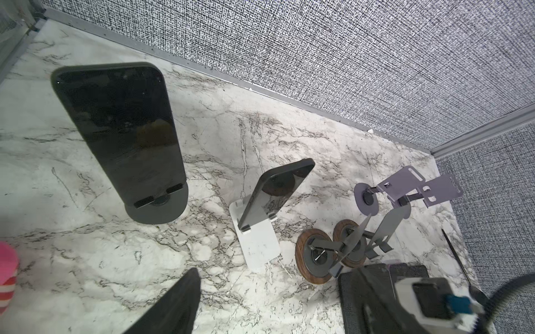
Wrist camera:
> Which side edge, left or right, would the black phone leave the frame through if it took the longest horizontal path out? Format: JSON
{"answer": "right"}
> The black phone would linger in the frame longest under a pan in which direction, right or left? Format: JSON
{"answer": "left"}
